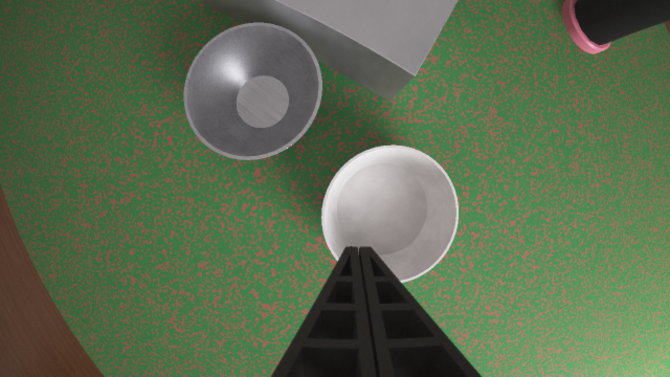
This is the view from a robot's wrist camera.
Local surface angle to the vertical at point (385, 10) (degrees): 90
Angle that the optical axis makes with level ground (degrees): 86
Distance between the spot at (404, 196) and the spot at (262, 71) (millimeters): 198
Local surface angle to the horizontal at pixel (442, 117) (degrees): 0
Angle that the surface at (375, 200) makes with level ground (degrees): 0
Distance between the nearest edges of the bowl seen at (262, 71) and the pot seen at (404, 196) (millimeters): 43
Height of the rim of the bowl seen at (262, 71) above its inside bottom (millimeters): 59
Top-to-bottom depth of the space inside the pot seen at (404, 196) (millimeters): 50
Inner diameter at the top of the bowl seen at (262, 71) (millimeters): 119
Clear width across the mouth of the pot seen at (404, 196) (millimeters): 122
